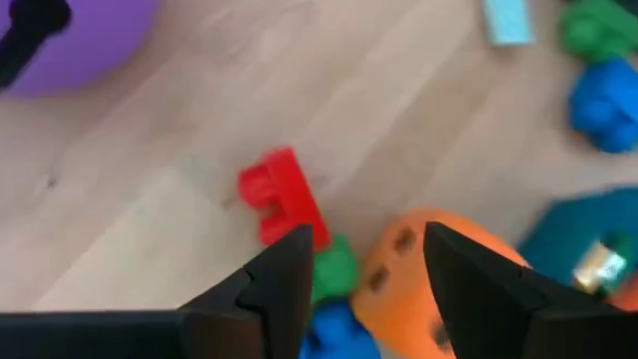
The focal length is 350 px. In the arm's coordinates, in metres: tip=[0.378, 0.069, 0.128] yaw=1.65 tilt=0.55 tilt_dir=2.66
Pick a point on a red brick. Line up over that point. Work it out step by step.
Red brick: at (282, 194)
Spot straight below the gripper: (290, 222)
Offset right in the image ≈ -0.010 m
Offset up in the image ≈ 0.017 m
Image right, in the arm's axes = (cos(yaw), sin(yaw)) = (cos(1.65), sin(1.65)) = (-0.079, 0.997)
Image up, in the arm's axes = (-sin(yaw), cos(yaw)) = (-0.997, -0.079)
Move = offset right · image right + offset up · image up = -0.010 · (-0.079, 0.997) + 0.017 · (-0.997, -0.079) = (-0.016, -0.011) m
Target = tip + move = (0.378, 0.069) + (-0.016, -0.011) = (0.362, 0.058) m
Distance to move = √((-0.016)² + (-0.011)²) = 0.019 m
Lined up already (within 0.02 m)? 0.019 < 0.02, so yes
